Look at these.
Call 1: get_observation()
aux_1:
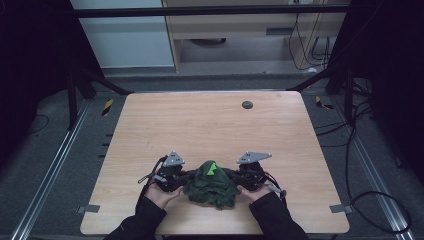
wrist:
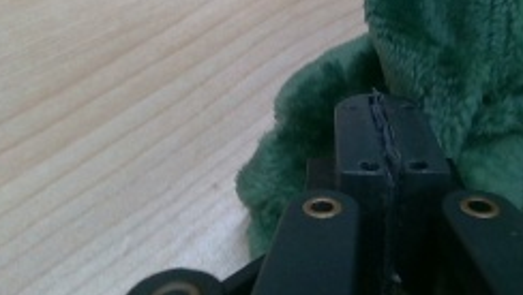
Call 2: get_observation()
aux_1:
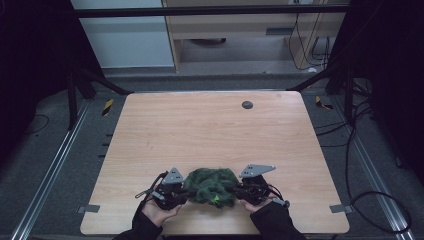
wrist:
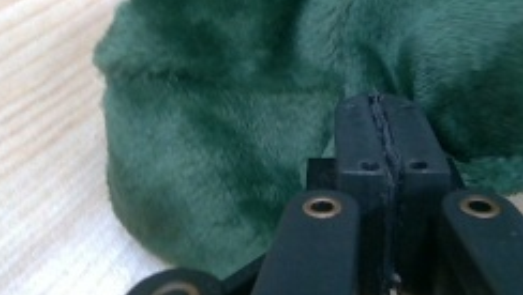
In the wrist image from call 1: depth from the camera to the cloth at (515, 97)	0.094m.
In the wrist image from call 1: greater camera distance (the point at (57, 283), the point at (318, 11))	The point at (318, 11).
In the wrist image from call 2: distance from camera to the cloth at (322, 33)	0.135m.
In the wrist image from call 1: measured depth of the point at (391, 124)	0.089m.
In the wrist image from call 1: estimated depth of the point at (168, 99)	0.181m.
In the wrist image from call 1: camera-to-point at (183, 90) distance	0.184m.
